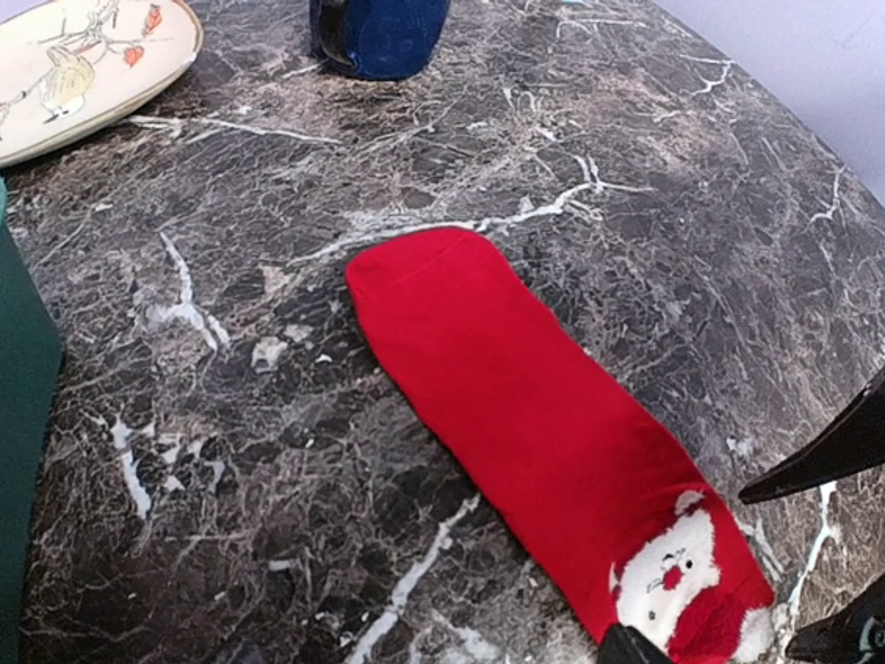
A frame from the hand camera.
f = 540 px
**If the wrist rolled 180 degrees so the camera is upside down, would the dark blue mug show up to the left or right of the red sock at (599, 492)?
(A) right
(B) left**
(A) right

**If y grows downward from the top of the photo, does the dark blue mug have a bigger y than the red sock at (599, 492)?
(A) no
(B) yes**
(A) no

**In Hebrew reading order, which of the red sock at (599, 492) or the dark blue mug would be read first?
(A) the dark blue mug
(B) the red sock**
(B) the red sock

